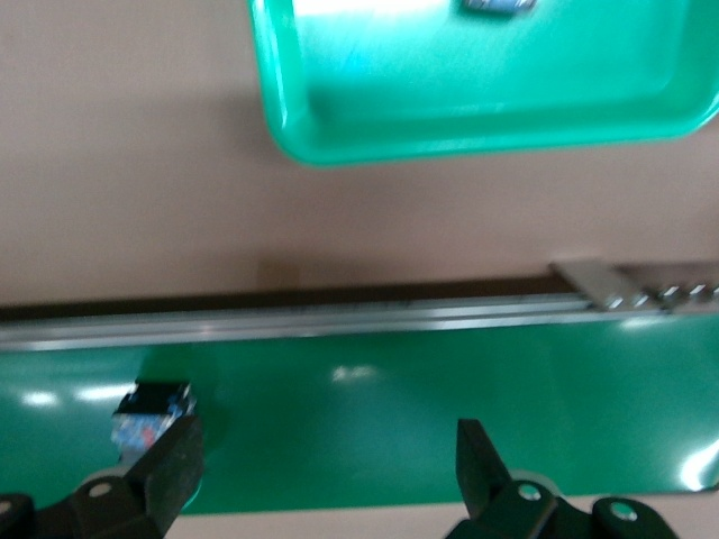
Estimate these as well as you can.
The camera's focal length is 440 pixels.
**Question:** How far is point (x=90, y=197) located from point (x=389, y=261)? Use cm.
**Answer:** About 19.9 centimeters.

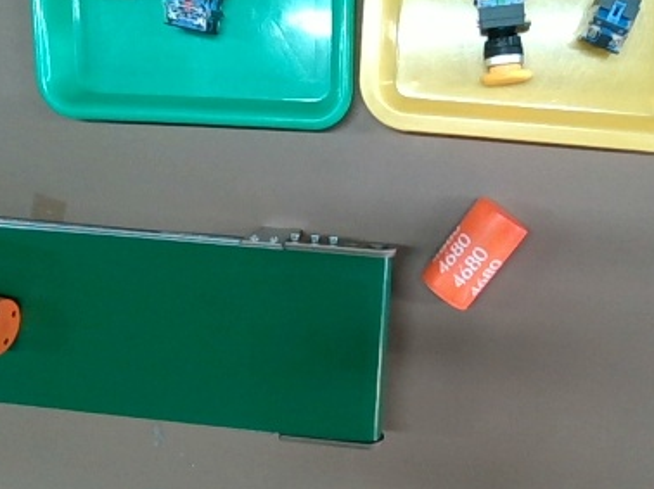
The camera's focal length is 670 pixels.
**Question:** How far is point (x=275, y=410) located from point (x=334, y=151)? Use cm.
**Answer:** About 21.2 centimeters.

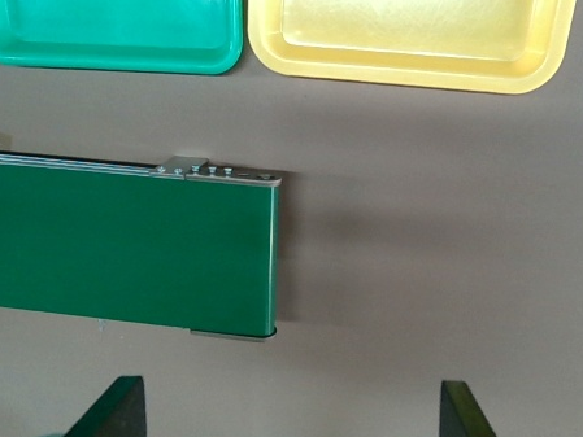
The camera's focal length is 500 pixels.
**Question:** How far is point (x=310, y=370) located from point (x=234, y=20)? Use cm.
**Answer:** About 37.6 centimeters.

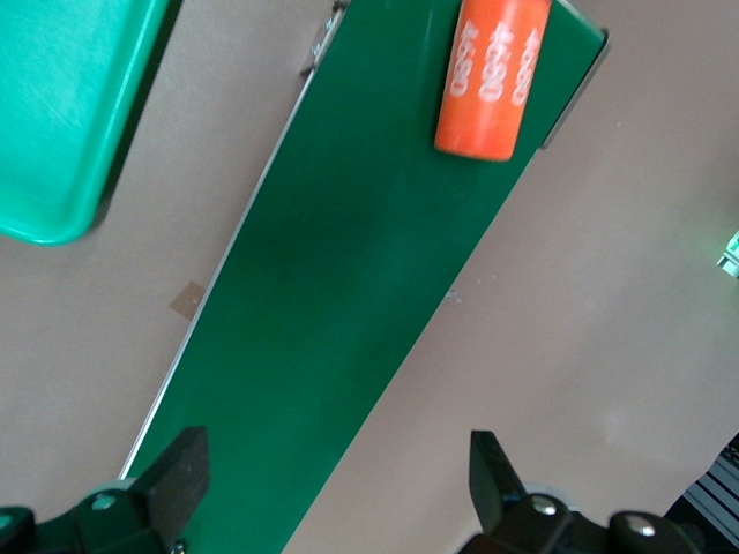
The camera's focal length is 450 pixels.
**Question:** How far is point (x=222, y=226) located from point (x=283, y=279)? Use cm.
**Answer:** About 8.3 centimeters.

